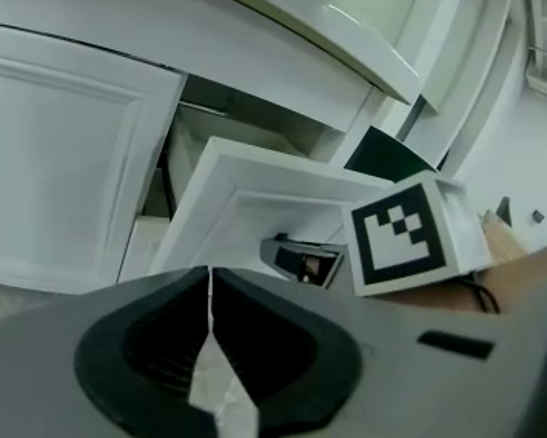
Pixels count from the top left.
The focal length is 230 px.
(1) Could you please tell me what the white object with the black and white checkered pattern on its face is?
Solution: A fiducial marker cube
(2) How much more remote from the camera is the surface at <407, 37> than the surface at <140, 105> (centimeters)? Reply in plain English.
Solution: 83.8 centimeters, approximately.
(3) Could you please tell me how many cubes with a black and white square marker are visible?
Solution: There is one cube with a black and white square marker.
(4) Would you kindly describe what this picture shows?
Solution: A wide-angle view from a gripper shows white cabinets, one of them partly open, with a white cube bearing a black and white marker and part of a person's arm on the right.
(5) How much extra distance from the camera does the surface at <154, 247> have compared with the surface at <401, 218> (centimeters)? Reply in plain English.
Solution: Roughly 23.0 centimeters farther from the camera.
(6) camera to the spot near <239, 199> distance pls
Answer in centimeters. Reply in plain English.
Solution: 19.1 centimeters from the camera.
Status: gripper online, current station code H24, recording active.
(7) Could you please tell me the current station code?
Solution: The current station code is H24.
(8) Can you tell how far the surface at <299, 139> is from the camera (centimeters)? Reply in plain English.
Solution: About 46.4 centimeters.
